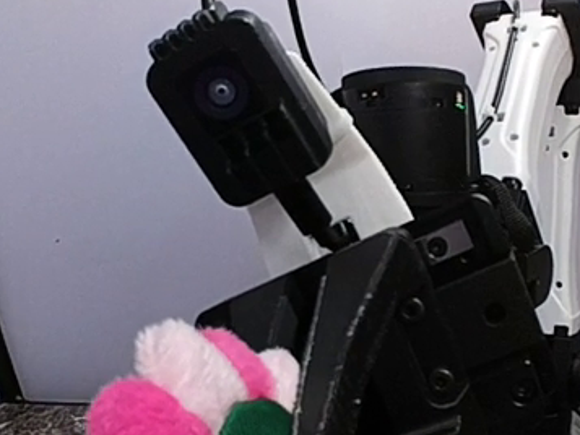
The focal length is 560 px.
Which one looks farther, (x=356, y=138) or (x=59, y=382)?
(x=59, y=382)

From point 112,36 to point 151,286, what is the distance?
13.46 inches

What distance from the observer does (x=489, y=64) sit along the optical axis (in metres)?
0.374

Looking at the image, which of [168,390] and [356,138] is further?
[356,138]

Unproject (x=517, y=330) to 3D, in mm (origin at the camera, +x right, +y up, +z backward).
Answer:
(65, -31, -148)

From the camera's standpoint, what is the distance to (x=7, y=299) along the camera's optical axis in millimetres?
796

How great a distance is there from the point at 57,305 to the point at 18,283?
75mm

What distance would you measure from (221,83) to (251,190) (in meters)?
0.032

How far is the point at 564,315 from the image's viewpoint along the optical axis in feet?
1.375

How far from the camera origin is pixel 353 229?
0.586 feet

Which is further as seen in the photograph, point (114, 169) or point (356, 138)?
point (114, 169)

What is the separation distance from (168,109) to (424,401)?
4.17 inches

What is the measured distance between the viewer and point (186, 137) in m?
0.157

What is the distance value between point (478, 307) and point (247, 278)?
587 mm

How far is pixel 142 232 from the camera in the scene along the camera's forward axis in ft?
2.405

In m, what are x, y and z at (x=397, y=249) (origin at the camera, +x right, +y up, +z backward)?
(0.027, -0.008, -0.138)

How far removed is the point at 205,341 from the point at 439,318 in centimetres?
8.1

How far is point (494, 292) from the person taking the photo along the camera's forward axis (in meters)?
0.151

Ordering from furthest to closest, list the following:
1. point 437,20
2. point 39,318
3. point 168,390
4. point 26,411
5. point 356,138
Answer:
point 39,318 > point 26,411 > point 437,20 > point 356,138 > point 168,390

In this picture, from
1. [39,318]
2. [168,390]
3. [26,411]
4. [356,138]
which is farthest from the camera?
[39,318]

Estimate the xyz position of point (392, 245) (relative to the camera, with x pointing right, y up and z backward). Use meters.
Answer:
(0.025, -0.007, -0.137)

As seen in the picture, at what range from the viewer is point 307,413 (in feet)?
0.308

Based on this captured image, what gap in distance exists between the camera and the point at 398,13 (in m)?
0.623
